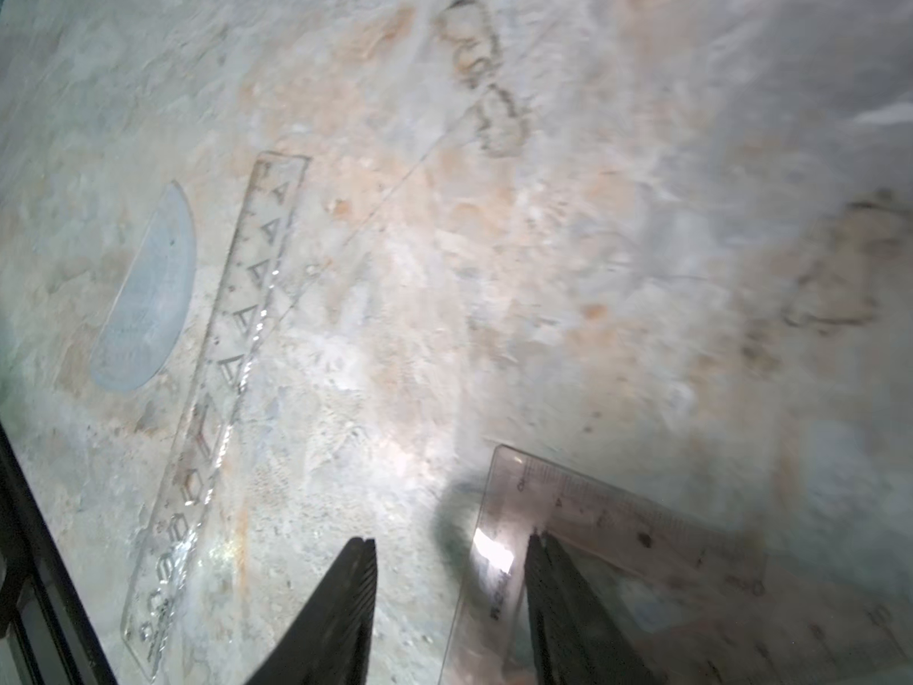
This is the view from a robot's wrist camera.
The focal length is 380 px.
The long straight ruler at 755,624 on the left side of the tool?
nope
